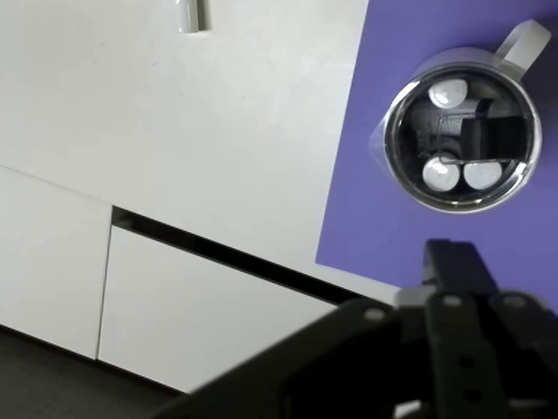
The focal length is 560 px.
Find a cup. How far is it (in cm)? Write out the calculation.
Pixel: (482, 139)
Edge pixels: (389, 107), (539, 120)
Apparent span = √((539 − 389)² + (120 − 107)²) = 151 px
Physical span ≈ 8.0 cm
Depth = focal length × physical span / apparent span = 560 × 8.0 / 151 = 29.7 cm
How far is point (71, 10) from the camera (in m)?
0.430
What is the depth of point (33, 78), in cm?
45.9
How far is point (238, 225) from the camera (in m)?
0.470
